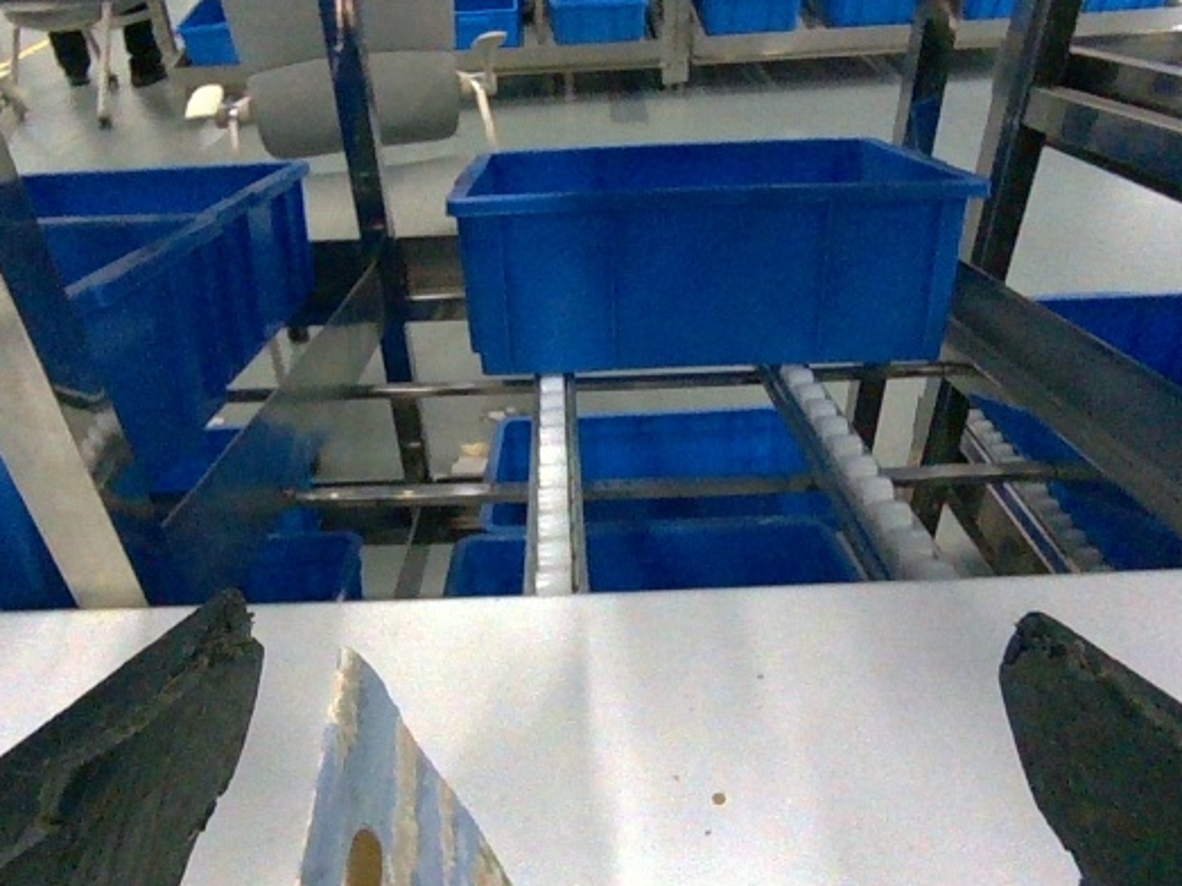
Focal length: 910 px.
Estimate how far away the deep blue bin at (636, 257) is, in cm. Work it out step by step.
Actual size ~ 43.8 cm
Edges: (464, 264), (956, 246)
Size in the image = sqrt((956 - 464)**2 + (264 - 246)**2) = 492 px
Depth = focal length * actual size / size in the image = 910 * 43.8 / 492 = 81.0 cm
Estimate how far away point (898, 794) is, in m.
0.35
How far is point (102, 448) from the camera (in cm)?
42.2
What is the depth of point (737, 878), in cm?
32.9
